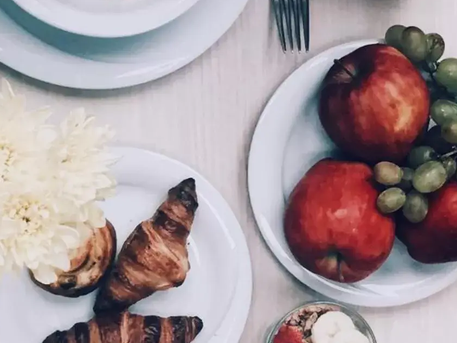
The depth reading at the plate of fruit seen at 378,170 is 94.8 cm.
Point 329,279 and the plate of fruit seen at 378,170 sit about 8.9 cm from each other.
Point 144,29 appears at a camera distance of 93.3 cm.
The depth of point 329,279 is 98.5 cm.
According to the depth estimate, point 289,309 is 100.4 cm from the camera.
